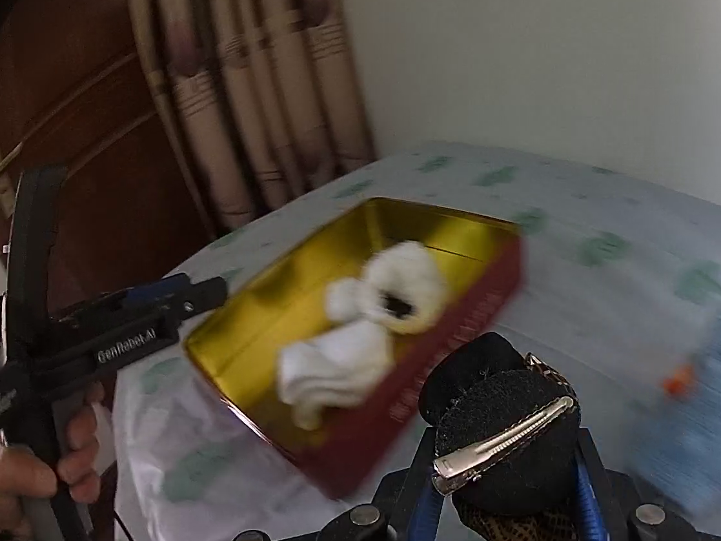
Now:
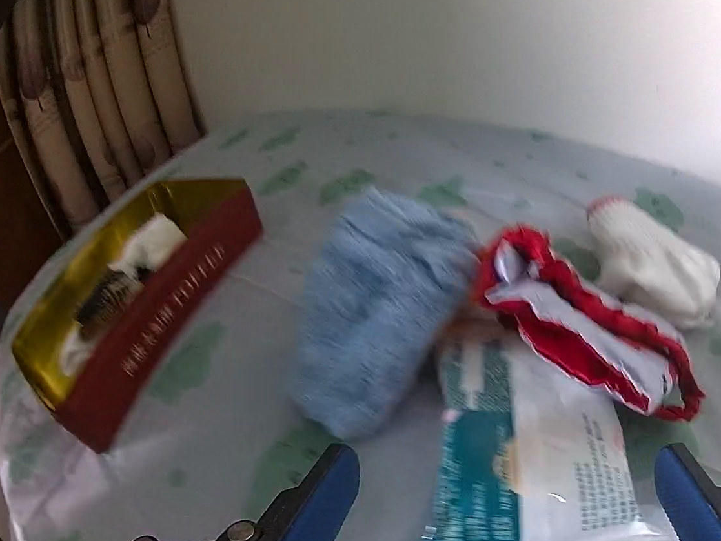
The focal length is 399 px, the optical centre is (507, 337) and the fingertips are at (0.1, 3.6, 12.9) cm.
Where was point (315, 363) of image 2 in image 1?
[693, 451]
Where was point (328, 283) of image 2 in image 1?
out of view
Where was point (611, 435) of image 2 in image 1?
out of view
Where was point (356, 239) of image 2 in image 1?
out of view
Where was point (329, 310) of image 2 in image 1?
[720, 407]
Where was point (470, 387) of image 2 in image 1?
out of view
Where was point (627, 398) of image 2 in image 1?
out of view
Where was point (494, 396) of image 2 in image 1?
out of view
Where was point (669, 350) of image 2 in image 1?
out of view
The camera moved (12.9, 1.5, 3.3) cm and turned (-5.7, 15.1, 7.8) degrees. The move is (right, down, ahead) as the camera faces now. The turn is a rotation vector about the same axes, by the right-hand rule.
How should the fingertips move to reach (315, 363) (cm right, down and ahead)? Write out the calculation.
Match in image 1: (693, 451)
Lens distortion: too large to triangulate
Depth by eye ≈ 15.9 cm
Right of the camera ≈ -8.4 cm
Down from the camera ≈ 1.1 cm
Offset = (right, down, depth) − fingertips = (-8.4, 1.1, 15.9) − (0.1, 3.6, 12.9) = (-8.5, -2.5, 3.0) cm
If I closed now, would that point be between the fingertips? no
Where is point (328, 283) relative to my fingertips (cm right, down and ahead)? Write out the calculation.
Match in image 1: out of view, so can't triangulate
Depth by eye ≈ 15.5 cm
Right of the camera ≈ -7.5 cm
Down from the camera ≈ -2.3 cm
Offset = (right, down, depth) − fingertips = (-7.5, -2.3, 15.5) − (0.1, 3.6, 12.9) = (-7.6, -5.9, 2.6) cm
If I closed now, would that point be between the fingertips? no
